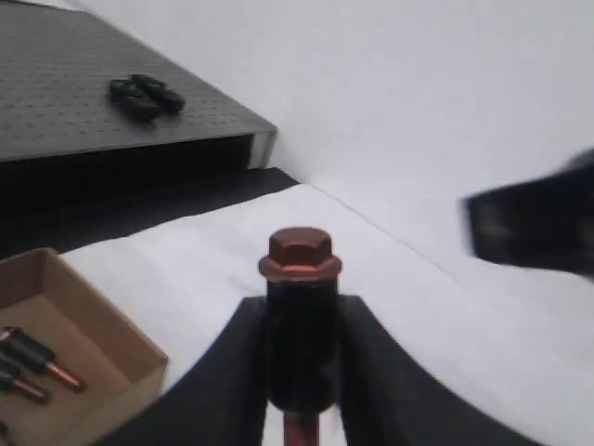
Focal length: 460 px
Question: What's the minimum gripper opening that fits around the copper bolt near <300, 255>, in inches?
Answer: 0.6 inches

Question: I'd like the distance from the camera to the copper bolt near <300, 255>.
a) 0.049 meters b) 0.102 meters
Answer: b

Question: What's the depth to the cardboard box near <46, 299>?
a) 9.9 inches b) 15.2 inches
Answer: b

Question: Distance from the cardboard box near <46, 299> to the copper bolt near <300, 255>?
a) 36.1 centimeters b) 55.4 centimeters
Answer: a

